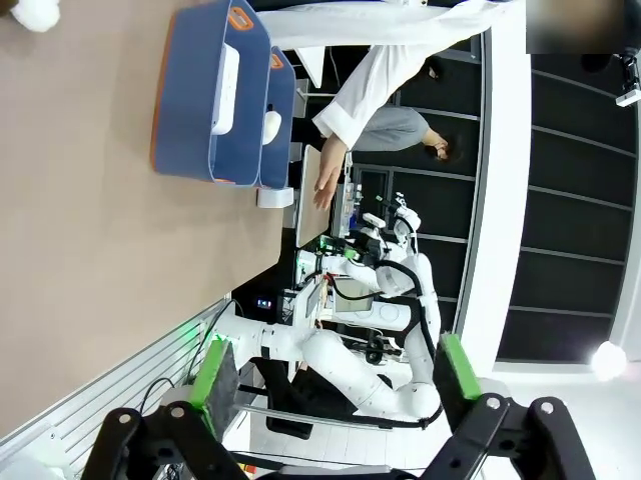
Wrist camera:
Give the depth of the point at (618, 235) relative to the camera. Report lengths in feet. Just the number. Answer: 12.1
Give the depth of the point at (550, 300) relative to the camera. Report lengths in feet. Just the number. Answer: 13.2
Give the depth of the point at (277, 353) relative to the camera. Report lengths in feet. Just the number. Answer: 3.4
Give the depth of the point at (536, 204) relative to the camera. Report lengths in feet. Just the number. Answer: 12.8
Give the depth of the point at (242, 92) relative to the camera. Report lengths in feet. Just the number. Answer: 2.0
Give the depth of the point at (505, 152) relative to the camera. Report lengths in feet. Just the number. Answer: 12.6
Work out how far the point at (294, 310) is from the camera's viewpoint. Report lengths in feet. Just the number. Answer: 7.3
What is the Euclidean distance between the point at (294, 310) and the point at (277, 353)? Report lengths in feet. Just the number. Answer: 3.9
